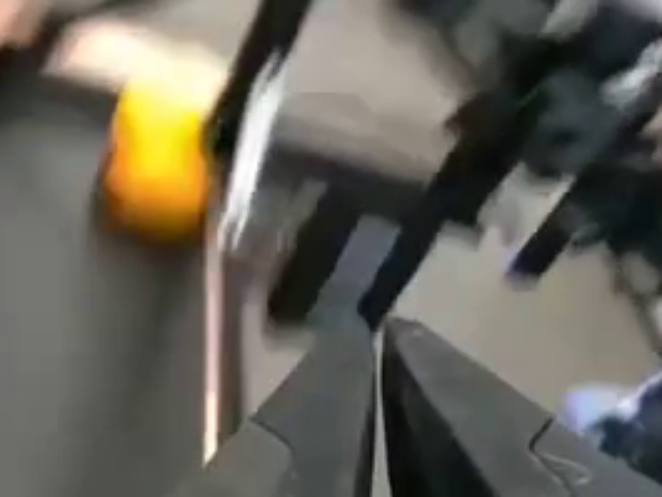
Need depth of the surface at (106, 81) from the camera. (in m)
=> About 0.717 m
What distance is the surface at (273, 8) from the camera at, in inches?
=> About 26.1 in
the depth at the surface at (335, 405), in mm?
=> About 79 mm
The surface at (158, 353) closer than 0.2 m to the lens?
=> No
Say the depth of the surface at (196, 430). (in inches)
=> About 19.2 in
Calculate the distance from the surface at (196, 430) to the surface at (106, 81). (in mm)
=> About 367 mm
